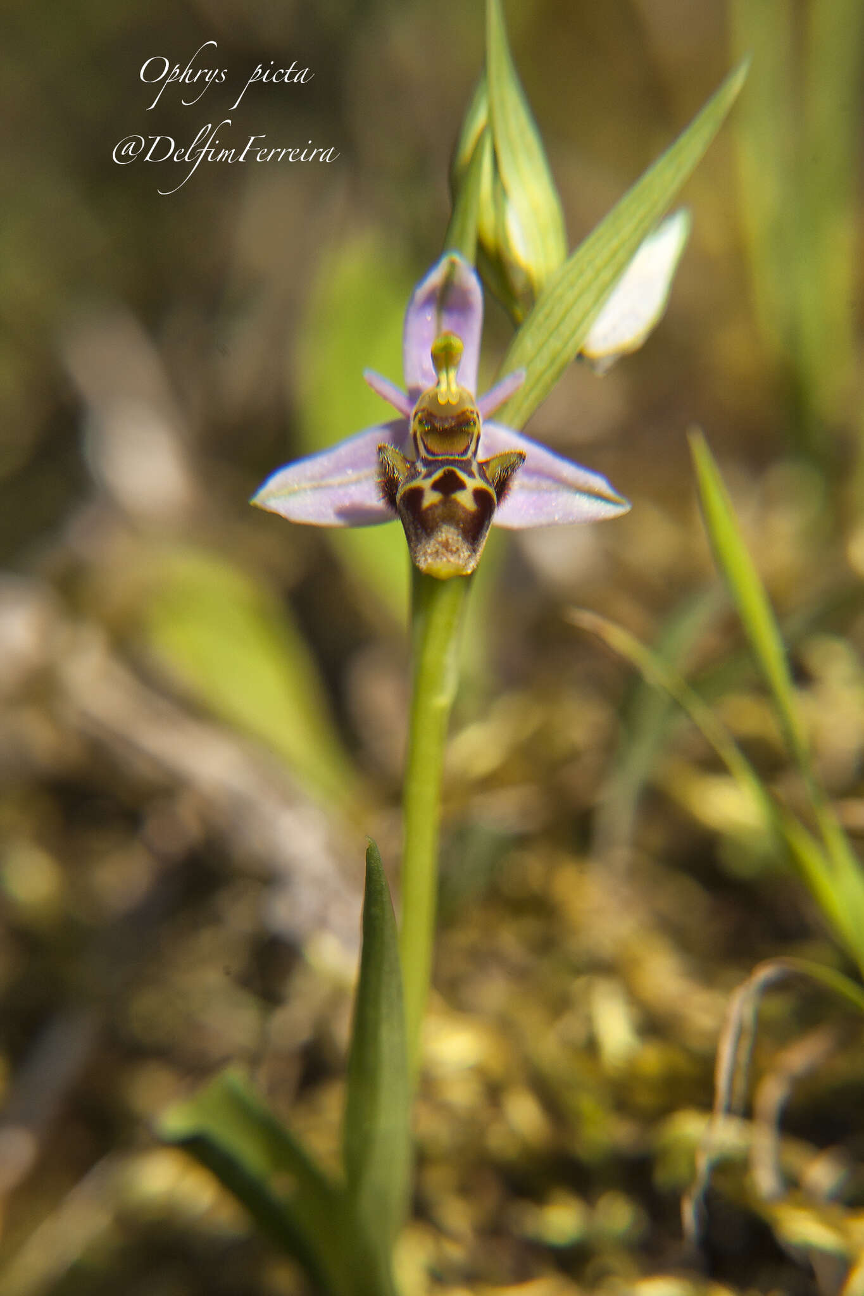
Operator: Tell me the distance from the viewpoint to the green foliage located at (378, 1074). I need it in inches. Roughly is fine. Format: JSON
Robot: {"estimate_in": 3}
